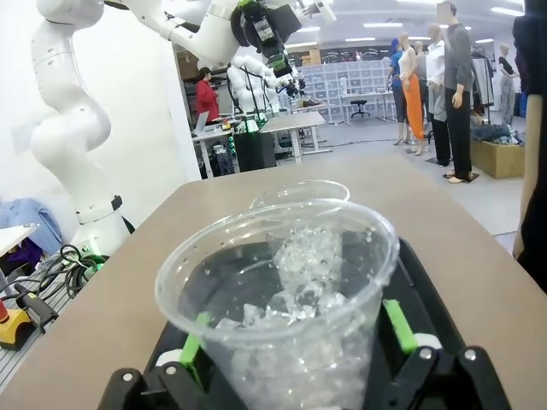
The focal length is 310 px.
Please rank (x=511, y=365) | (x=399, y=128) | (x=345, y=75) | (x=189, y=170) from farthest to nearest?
(x=345, y=75), (x=399, y=128), (x=189, y=170), (x=511, y=365)

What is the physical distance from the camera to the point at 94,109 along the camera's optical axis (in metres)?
0.646

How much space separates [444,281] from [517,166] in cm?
346.0

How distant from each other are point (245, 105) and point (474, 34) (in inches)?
208.03

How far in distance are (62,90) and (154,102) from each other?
112.0 cm

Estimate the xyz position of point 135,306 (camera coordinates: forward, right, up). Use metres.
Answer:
(0.336, -0.157, -0.108)

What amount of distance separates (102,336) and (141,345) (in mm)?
60

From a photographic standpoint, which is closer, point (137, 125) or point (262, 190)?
point (262, 190)

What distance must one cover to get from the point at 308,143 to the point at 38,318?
189.61 inches

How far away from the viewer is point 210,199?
25.80 inches

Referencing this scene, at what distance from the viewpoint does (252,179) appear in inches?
28.76

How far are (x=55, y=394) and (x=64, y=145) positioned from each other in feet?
1.683

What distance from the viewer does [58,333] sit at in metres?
0.300

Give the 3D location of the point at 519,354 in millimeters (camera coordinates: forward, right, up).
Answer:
(159, 187, -104)

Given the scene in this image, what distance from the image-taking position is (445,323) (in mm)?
210

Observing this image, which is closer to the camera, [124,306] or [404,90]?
[124,306]

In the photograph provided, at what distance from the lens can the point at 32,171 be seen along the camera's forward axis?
181.3 cm

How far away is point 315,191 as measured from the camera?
1.838 feet

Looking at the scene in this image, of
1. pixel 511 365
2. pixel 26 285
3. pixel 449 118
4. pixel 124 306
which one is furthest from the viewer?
pixel 449 118

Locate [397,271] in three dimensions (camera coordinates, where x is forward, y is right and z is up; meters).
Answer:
(0.297, 0.132, -0.057)

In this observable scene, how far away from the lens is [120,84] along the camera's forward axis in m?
1.546

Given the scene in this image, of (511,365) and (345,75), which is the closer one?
(511,365)

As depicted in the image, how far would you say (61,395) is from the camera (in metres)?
0.211
